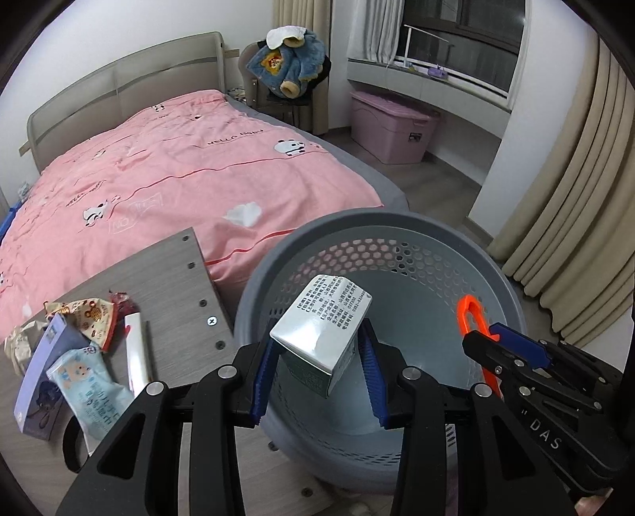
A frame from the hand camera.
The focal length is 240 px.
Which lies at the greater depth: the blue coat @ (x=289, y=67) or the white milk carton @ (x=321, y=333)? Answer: blue coat
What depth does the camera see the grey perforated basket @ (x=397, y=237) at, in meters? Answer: 0.270
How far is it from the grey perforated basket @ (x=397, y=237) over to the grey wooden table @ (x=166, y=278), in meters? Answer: 0.257
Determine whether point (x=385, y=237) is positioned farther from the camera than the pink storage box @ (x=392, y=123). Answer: no
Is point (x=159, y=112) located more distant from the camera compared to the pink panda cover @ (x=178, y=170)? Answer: yes
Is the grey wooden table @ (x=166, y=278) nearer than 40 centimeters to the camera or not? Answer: yes
